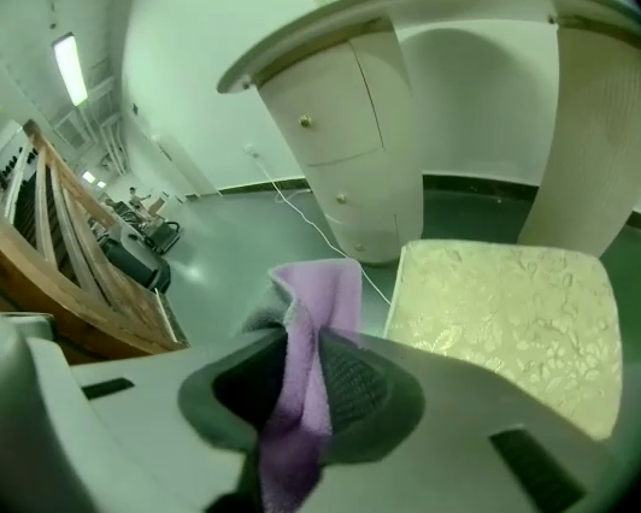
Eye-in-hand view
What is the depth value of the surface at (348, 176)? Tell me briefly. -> Looks like 439 millimeters.
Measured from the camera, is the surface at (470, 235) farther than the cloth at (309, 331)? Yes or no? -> Yes.
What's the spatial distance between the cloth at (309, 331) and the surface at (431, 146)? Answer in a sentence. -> The distance is about 960 millimeters.
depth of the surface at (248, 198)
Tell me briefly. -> Around 1764 millimeters.
